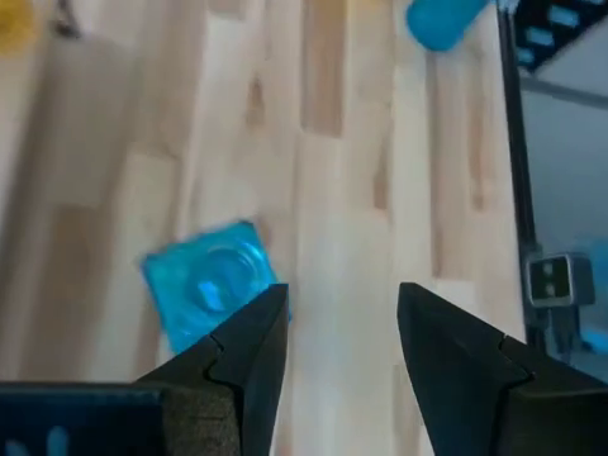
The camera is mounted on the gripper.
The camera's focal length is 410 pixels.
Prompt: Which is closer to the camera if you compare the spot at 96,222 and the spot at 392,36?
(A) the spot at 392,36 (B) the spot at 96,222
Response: (B)

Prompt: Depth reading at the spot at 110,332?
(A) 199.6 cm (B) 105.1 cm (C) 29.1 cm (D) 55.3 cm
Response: (C)

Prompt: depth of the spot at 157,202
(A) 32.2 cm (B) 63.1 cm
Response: (A)

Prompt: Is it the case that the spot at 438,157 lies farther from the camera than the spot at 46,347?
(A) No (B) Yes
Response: (B)

